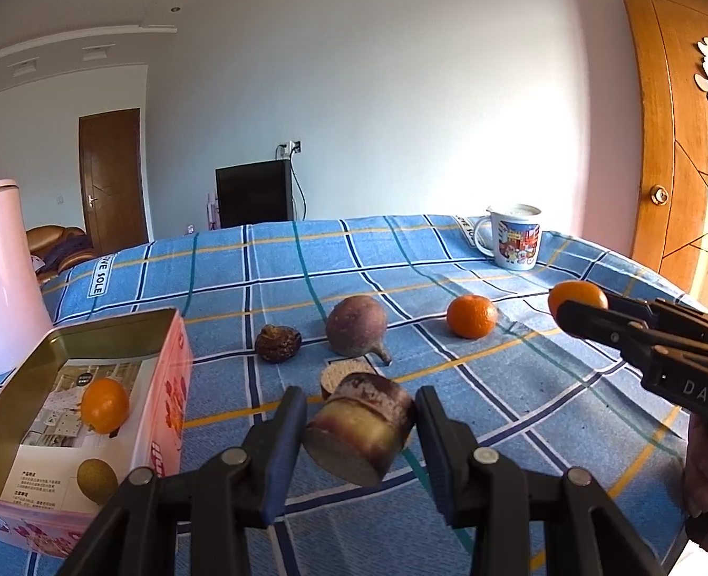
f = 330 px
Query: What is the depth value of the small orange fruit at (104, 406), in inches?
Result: Approx. 6.0in.
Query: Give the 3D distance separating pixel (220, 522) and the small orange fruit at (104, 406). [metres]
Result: Approx. 0.170m.
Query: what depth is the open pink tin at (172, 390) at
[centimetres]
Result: Approx. 17.1cm.
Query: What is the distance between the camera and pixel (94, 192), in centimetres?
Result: Approx. 294.3cm.
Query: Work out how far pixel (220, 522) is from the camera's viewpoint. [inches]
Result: Approx. 1.9in.
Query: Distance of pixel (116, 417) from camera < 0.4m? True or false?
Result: True.
